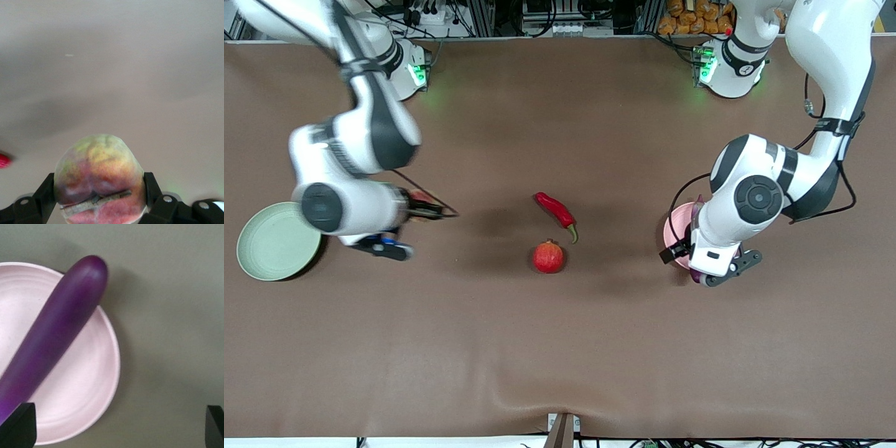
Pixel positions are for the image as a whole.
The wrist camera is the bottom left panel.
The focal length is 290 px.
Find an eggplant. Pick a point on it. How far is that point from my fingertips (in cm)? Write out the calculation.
Where the fingertips would meet: at (121, 421), depth ~ 16.4 cm
Eggplant: at (51, 339), depth ~ 25.4 cm
Ahead = object depth - fingertip depth = 25.4 - 16.4 = 9.0 cm
Right of the fingertips ~ -6.7 cm
Down from the fingertips ~ -3.9 cm
Total distance = sqrt(ahead**2 + right**2 + down**2) = sqrt(9.0**2 + (-6.7)**2 + (-3.9)**2) = 11.9 cm
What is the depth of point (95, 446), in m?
0.346
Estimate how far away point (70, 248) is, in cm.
29.2
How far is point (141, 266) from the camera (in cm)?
29.5
